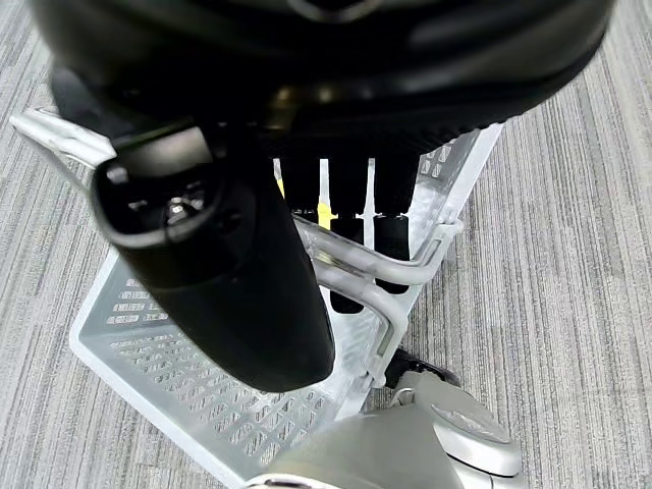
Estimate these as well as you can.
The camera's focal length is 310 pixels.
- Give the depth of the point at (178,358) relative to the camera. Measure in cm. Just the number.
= 32.3
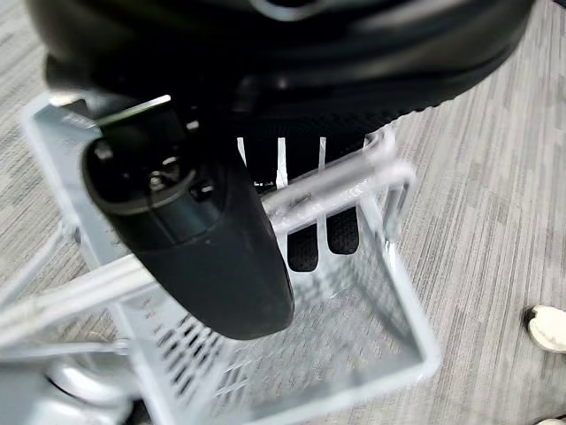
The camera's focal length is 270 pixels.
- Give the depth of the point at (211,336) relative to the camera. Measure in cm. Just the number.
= 31.7
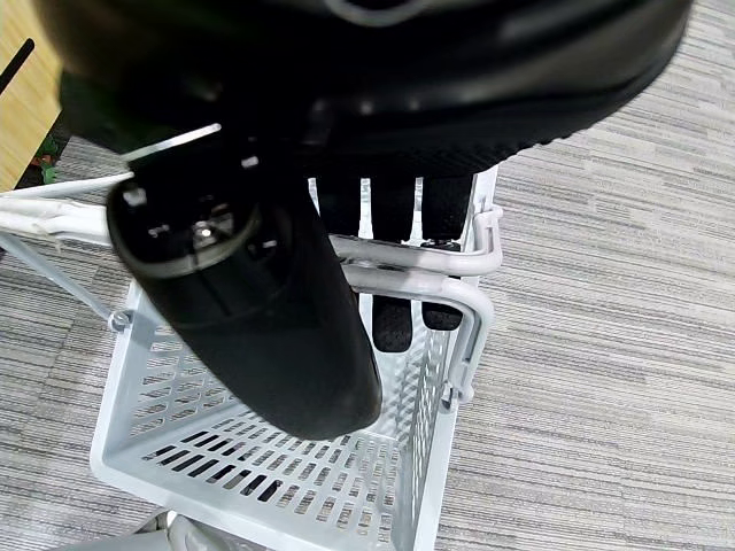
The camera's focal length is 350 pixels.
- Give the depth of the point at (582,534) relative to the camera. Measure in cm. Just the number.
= 55.9
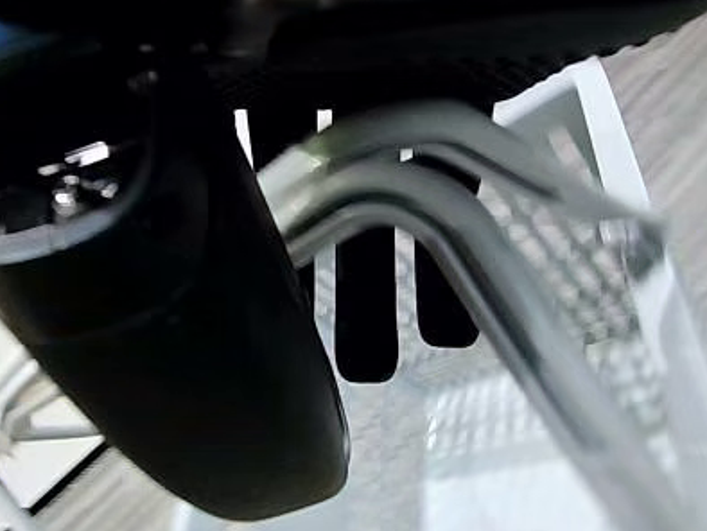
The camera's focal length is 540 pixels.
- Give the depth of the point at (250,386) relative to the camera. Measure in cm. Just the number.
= 6.0
